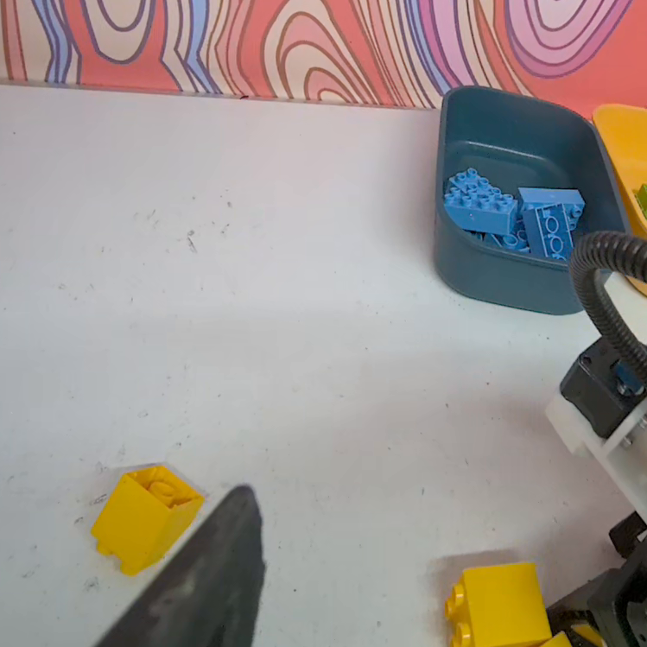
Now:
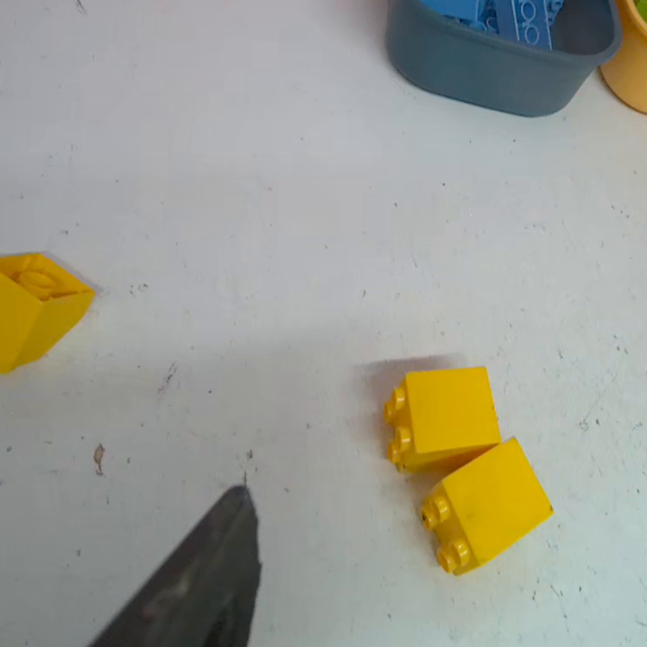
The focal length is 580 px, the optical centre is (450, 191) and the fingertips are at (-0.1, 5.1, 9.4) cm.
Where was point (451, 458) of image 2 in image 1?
out of view
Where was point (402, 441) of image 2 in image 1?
[463, 638]
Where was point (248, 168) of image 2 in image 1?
[323, 378]
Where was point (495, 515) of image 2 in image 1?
out of view
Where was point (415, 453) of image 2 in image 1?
out of view
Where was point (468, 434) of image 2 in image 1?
[521, 630]
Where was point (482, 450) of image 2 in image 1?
[534, 646]
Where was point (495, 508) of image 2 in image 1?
out of view
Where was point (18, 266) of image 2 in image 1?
[148, 477]
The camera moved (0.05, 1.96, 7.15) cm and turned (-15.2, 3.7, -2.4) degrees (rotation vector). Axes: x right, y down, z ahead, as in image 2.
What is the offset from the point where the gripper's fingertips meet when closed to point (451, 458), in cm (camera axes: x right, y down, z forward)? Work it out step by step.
In image 1: out of view, so can't triangulate
Depth ≈ 25.2 cm
Right of the camera ≈ 0.0 cm
Down from the camera ≈ 10.9 cm
Offset = (right, down, depth) - fingertips = (0.0, 10.9, 25.2) - (-0.1, 5.1, 9.4) = (0.1, 5.8, 15.8) cm
Between the fingers? no
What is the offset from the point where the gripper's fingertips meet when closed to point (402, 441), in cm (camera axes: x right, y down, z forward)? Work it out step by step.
In image 1: (463, 638)
Lens distortion: small, but non-square pixels can throw off triangulation
Depth ≈ 24.3 cm
Right of the camera ≈ -2.0 cm
Down from the camera ≈ 9.8 cm
Offset = (right, down, depth) - fingertips = (-2.0, 9.8, 24.3) - (-0.1, 5.1, 9.4) = (-1.9, 4.7, 14.9) cm
Between the fingers? no
